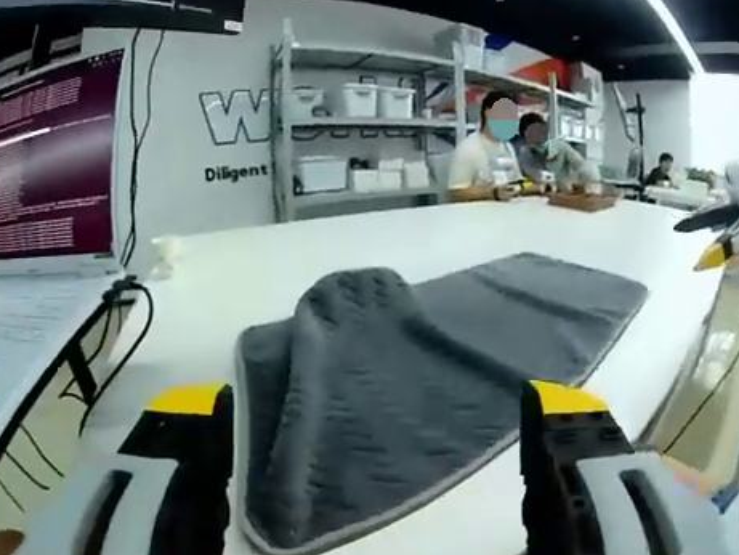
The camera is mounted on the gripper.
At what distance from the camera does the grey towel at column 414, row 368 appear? I'd estimate 0.36 m.
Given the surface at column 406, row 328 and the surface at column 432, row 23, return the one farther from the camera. The surface at column 432, row 23, I'd say.
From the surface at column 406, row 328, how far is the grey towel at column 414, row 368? It's about 0.08 m.
